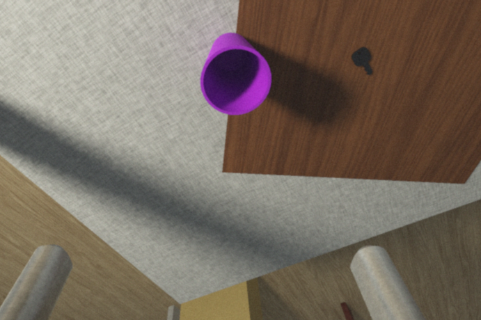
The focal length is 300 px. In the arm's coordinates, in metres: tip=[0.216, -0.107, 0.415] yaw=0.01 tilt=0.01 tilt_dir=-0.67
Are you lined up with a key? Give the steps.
Key: pixel (362, 59)
Going straight down, the gripper lands at: (212, 27)
Error right in the picture ≈ 0.193 m
Error up in the picture ≈ -0.033 m
Picture right, in the arm's axes = (cos(yaw), sin(yaw)) = (cos(0.01), sin(0.01)) = (1.000, 0.010)
Picture up, in the arm's axes = (-sin(yaw), cos(yaw)) = (-0.010, 1.000)
Move = error right * picture right + error up * picture up = 0.193 * (1.000, 0.010) + (-0.033) * (-0.010, 1.000) = (0.193, -0.031) m
New position = tip + move = (0.216, -0.107) + (0.193, -0.031) = (0.409, -0.138) m
Distance to move = sqrt(0.193^2 + (-0.031)^2) = 0.195 m
Lined up (within 0.02 m)? 0.195 >= 0.02, so no
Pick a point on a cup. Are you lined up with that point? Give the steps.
Cup: pixel (234, 76)
Going straight down, the gripper lands at: (212, 27)
Error right in the picture ≈ 0.029 m
Error up in the picture ≈ -0.051 m
Picture right, in the arm's axes = (cos(yaw), sin(yaw)) = (cos(0.01), sin(0.01)) = (1.000, 0.010)
Picture up, in the arm's axes = (-sin(yaw), cos(yaw)) = (-0.010, 1.000)
Move = error right * picture right + error up * picture up = 0.029 * (1.000, 0.010) + (-0.051) * (-0.010, 1.000) = (0.030, -0.051) m
New position = tip + move = (0.216, -0.107) + (0.030, -0.051) = (0.246, -0.158) m
Distance to move = sqrt(0.030^2 + (-0.051)^2) = 0.059 m
Lined up (within 0.02 m)? 0.059 >= 0.02, so no
